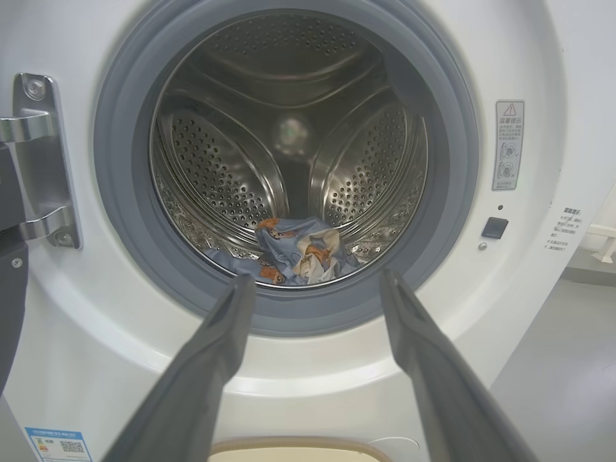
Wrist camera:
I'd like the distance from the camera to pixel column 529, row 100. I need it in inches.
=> 9.2 in
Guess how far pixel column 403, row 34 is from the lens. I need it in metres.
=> 0.206 m
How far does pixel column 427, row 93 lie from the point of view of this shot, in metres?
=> 0.234 m
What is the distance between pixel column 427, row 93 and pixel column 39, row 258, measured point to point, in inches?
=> 13.4 in
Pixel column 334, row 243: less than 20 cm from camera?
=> no
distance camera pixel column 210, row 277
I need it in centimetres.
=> 33.9 cm
